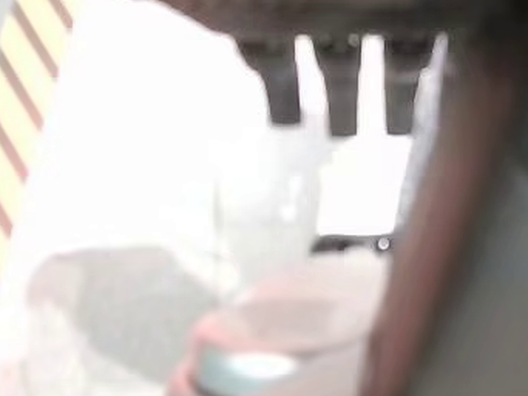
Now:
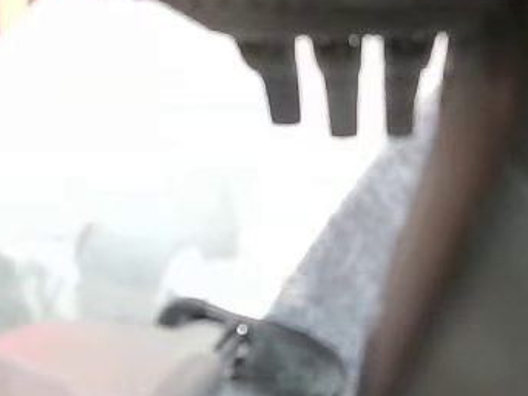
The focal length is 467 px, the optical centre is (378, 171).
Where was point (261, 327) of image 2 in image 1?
[396, 236]
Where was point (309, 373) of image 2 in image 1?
hidden
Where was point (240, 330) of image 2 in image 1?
[380, 245]
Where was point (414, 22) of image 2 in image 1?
on the gripper
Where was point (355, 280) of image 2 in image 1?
hidden
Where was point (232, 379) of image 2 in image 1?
hidden
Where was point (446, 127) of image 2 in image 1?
on the gripper
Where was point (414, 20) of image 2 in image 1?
on the gripper
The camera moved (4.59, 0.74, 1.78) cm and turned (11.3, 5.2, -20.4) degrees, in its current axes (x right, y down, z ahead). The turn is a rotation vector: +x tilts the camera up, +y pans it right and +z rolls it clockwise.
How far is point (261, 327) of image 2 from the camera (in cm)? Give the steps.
Match in image 1: (396, 236)
Lens distortion: small
Corrected for the turn = (396, 236) rotated by (-11.3, -5.2, 20.4) degrees = (312, 327)
Disparity in x = 312 − 261 = 51 px
Pixels from centre = 312 − 378 = -66 px
Depth = (focal length × move right − pixels from centre × move ahead) / disparity = (467 × 4.59 − (-66) × 1.78) / 51 = (2143.53 − (-117.48)) / 51 = 2261.01 / 51 = 44.3 cm
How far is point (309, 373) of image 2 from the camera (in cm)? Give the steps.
Match in image 1: hidden, so can't triangulate
Depth by eye ≈ 44.5 cm
